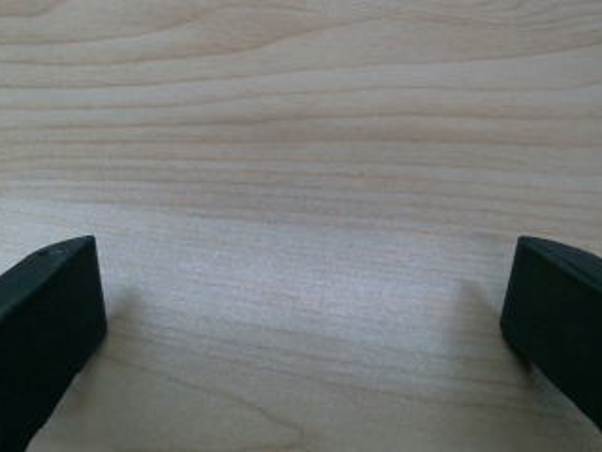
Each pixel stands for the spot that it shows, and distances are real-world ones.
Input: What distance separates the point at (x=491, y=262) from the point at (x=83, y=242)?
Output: 9.6 cm
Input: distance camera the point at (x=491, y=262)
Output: 10.8 cm
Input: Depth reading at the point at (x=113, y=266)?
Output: 9.9 cm
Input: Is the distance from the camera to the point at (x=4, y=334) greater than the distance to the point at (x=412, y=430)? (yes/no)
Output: no
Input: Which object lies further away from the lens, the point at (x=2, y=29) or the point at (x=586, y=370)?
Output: the point at (x=2, y=29)
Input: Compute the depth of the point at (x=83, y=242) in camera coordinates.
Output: 7.4 cm
